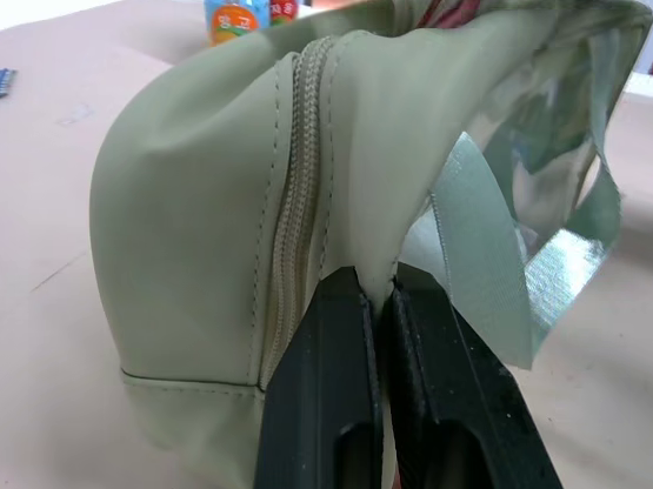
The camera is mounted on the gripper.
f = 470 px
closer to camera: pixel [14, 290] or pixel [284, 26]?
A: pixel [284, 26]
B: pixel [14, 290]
A: pixel [284, 26]
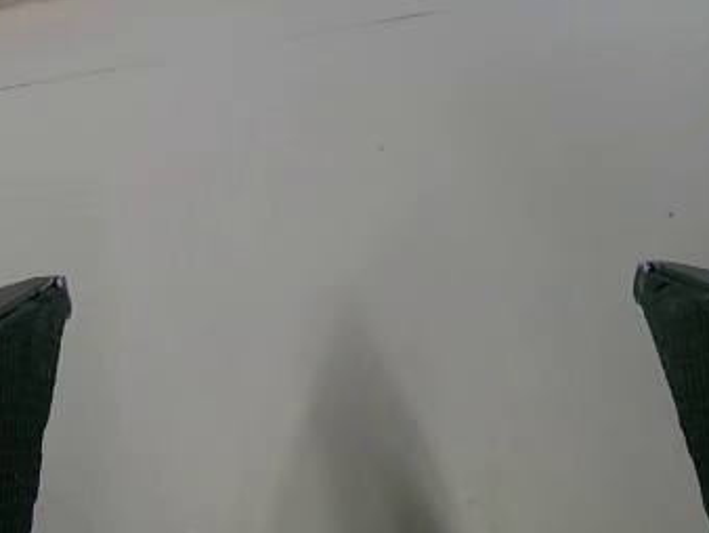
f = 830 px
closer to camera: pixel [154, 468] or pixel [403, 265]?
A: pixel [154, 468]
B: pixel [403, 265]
A: pixel [154, 468]
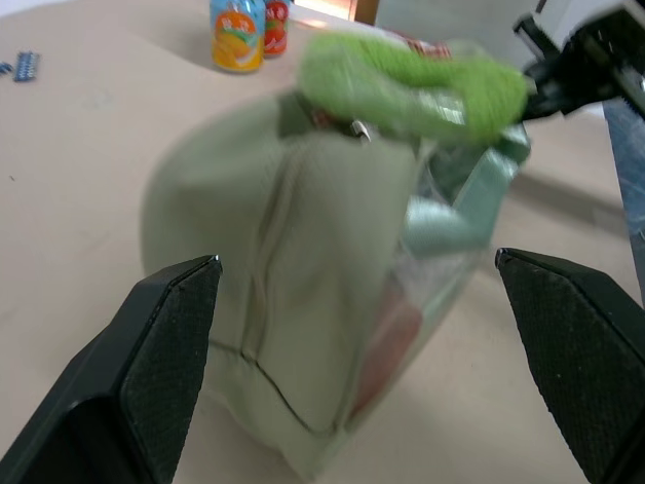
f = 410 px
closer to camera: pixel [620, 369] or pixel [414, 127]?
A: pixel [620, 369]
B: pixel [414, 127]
A: pixel [620, 369]
